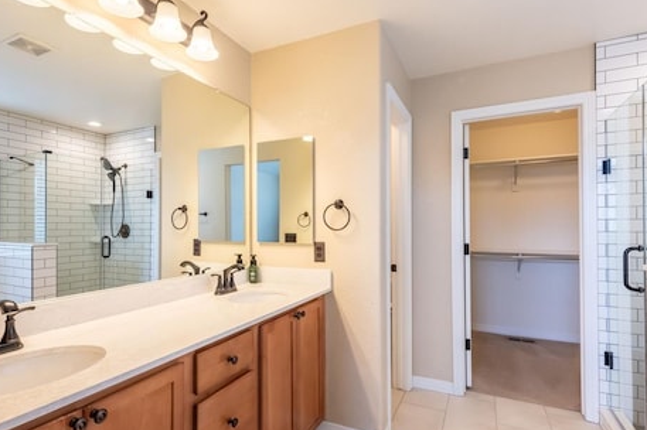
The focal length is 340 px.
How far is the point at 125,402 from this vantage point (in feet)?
2.83

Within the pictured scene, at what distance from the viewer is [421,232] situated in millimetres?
2803

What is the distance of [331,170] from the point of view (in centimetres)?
210

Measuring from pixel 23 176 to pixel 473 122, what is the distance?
277 centimetres

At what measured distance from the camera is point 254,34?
83.5 inches

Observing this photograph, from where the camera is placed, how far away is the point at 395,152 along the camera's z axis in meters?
2.77

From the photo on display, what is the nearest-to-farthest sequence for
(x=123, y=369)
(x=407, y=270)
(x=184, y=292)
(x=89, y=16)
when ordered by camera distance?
(x=123, y=369)
(x=89, y=16)
(x=184, y=292)
(x=407, y=270)

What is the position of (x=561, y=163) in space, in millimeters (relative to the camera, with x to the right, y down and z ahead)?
(2460, -526, 3822)

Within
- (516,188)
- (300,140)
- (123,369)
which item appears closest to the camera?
(123,369)

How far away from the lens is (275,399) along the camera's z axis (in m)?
1.52

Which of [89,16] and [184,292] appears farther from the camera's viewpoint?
[184,292]

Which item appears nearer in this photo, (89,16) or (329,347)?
(89,16)

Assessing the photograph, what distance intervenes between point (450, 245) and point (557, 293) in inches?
78.6

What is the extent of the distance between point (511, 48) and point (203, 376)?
8.82 feet

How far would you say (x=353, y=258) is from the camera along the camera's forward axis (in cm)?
203

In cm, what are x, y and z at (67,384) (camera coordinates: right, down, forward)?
(-62, 41, 76)

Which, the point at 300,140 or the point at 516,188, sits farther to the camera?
the point at 516,188

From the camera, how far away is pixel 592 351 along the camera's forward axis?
2.33 m

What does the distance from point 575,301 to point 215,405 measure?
12.9 ft

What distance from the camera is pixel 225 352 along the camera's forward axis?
1.24 metres

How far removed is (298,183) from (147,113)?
0.93m

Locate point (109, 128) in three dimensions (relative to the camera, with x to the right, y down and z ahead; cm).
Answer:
(-98, -39, 150)

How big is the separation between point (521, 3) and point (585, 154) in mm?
1083
